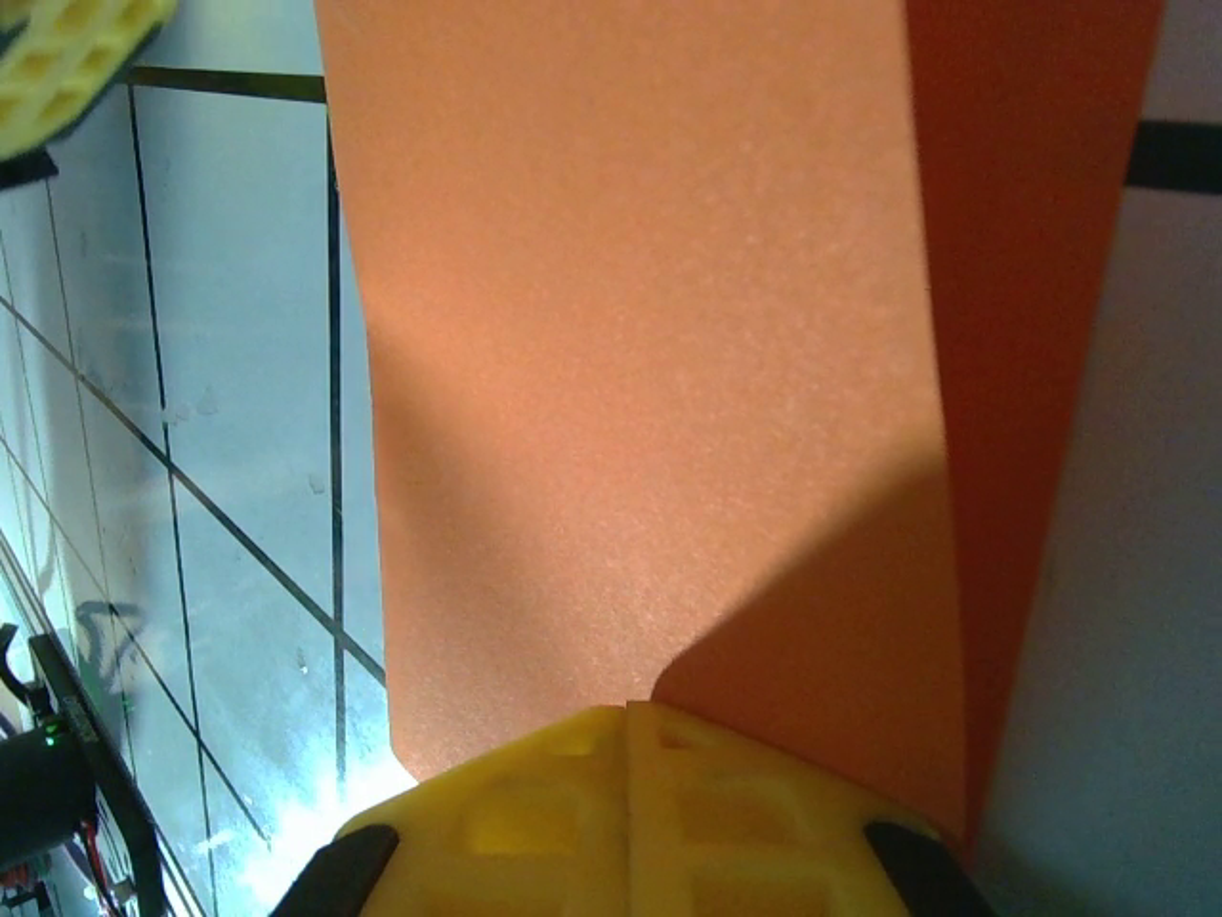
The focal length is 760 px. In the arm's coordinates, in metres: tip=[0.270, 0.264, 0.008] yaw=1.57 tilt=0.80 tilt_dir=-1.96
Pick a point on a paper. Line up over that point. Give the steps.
Paper: at (650, 383)
Where the gripper would land: (627, 745)
Offset right in the image ≈ 0.008 m
Offset up in the image ≈ 0.045 m
Image right, in the arm's axes = (cos(yaw), sin(yaw)) = (cos(1.57), sin(1.57)) = (0.001, 1.000)
Image up, in the arm's axes = (-sin(yaw), cos(yaw)) = (-1.000, 0.001)
Move = offset right · image right + offset up · image up = 0.008 · (0.001, 1.000) + 0.045 · (-1.000, 0.001) = (-0.045, 0.008) m
New position = tip + move = (0.270, 0.264) + (-0.045, 0.008) = (0.225, 0.272) m
Length of the move = √((-0.045)² + 0.008²) = 0.046 m
Lined up before moving (within 0.02 m)? 0.046 ≥ 0.02, so no
